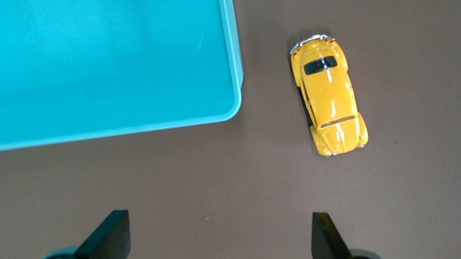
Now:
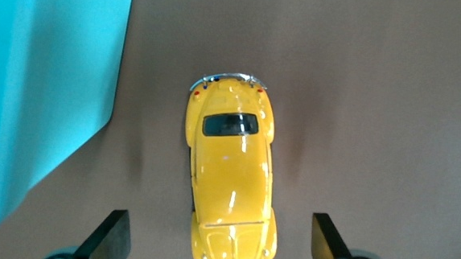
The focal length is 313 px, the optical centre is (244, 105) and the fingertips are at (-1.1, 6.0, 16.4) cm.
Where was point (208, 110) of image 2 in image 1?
[304, 61]
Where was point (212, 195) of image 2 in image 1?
[320, 107]
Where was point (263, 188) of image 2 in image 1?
[349, 97]
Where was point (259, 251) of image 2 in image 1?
[357, 136]
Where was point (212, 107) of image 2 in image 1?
[306, 59]
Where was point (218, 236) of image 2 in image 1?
[330, 132]
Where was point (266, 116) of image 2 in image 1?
[339, 55]
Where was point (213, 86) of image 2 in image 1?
[303, 47]
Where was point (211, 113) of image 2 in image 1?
[306, 62]
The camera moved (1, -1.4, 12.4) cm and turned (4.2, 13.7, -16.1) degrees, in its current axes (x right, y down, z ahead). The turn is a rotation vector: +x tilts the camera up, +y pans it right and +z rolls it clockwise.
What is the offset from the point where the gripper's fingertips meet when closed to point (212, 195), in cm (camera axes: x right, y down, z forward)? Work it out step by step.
Match in image 1: (320, 107)
Lens distortion: small
Corrected for the turn = (320, 107) rotated by (-4.2, -13.7, 16.1) degrees = (238, 140)
Shift in y = 140 - 195 = -55 px
Pixels from centre = 140 - 105 = 35 px
Depth = (focal length * move down - pixels from centre * move ahead) / shift = (313 * (-1.4) - 35 * 12.4) / (-55) = (-438.2 - 434) / (-55) = -872.2 / (-55) = 15.9 cm
Right of the camera = (x - centre x) * depth / focal length = (212 - 244) * 15.9 / 313 = -1.6 cm
Down from the camera = (y - centre y) * depth / focal length = (195 - 105) * 15.9 / 313 = 4.6 cm
From the fingertips = (right, down, depth) - fingertips = (-1.6, 4.6, 15.9) - (-1.1, 6.0, 16.4) = (-0.5, -1.4, -0.5) cm
Would closing now pinch that exact spot? maybe
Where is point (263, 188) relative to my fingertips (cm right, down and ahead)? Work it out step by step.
Match in image 1: (349, 97)
Lens distortion: small
Corrected for the turn = (349, 97) rotated by (-4.2, -13.7, 16.1) degrees = (267, 138)
Shift in y = 138 - 188 = -50 px
Pixels from centre = 138 - 105 = 33 px
Depth = (focal length * move down - pixels from centre * move ahead) / shift = (313 * (-1.4) - 33 * 12.4) / (-50) = (-438.2 - 409.2) / (-50) = -847.4 / (-50) = 16.9 cm
Right of the camera = (x - centre x) * depth / focal length = (263 - 244) * 16.9 / 313 = 1.0 cm
Down from the camera = (y - centre y) * depth / focal length = (188 - 105) * 16.9 / 313 = 4.5 cm
From the fingertips = (right, down, depth) - fingertips = (1.0, 4.5, 16.9) - (-1.1, 6.0, 16.4) = (2.1, -1.5, 0.5) cm
Would closing now pinch that exact spot? maybe
